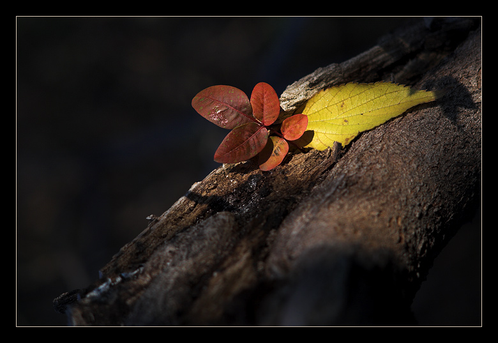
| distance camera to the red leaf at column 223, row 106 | 15.6 cm |
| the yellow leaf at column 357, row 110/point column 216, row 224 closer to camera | Point column 216, row 224 |
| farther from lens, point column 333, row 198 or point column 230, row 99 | Point column 230, row 99 |
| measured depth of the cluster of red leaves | 15.5 cm |
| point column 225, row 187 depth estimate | 15.9 cm |
